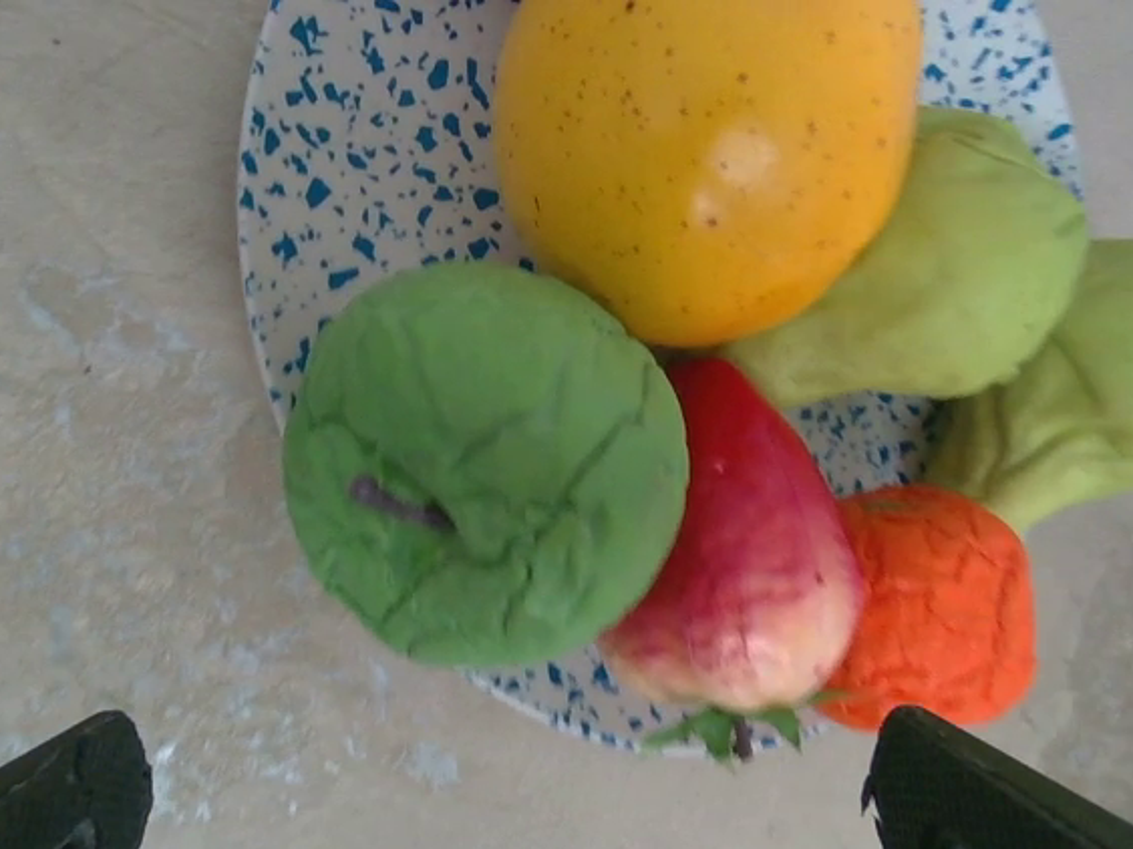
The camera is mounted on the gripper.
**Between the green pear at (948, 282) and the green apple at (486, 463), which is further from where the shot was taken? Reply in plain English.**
Of the green apple at (486, 463) and the green pear at (948, 282), the more remote from the camera is the green pear.

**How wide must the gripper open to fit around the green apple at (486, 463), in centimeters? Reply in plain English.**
The physical width of the green apple at (486, 463) comes out to 6.4 centimeters.

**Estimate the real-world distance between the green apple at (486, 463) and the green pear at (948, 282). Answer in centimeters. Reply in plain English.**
The green apple at (486, 463) and the green pear at (948, 282) are 10.8 centimeters apart.

